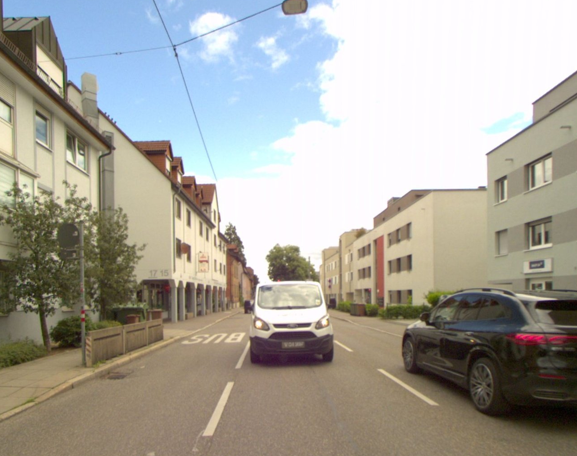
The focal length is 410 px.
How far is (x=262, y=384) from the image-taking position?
24.8ft

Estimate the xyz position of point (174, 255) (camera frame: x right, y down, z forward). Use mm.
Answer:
(-7614, 1868, 26879)

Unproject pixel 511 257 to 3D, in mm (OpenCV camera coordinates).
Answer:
(11222, 1629, 21416)

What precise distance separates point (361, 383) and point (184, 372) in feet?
13.7

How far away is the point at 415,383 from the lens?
7.59 m

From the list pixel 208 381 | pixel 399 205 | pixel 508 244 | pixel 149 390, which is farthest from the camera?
pixel 399 205

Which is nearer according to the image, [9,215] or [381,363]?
[381,363]

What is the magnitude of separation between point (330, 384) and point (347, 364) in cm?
246

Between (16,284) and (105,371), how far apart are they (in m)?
3.91

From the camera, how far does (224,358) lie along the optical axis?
10896mm

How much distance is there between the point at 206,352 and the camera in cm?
1246

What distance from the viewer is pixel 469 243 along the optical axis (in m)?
31.4

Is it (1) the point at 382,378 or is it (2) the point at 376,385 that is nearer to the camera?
(2) the point at 376,385

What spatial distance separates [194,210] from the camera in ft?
112

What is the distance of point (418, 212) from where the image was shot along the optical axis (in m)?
35.0

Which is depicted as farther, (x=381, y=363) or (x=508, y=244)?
(x=508, y=244)

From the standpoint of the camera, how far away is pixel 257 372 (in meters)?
8.77

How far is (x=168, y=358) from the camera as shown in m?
11.4

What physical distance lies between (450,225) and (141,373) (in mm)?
27412

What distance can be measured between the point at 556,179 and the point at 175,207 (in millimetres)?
20817

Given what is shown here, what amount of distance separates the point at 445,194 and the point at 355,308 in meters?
10.8

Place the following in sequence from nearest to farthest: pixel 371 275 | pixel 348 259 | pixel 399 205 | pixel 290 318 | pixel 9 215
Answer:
pixel 290 318 < pixel 9 215 < pixel 399 205 < pixel 371 275 < pixel 348 259

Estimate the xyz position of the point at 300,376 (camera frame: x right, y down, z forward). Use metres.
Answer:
(0.24, 3.05, 8.03)
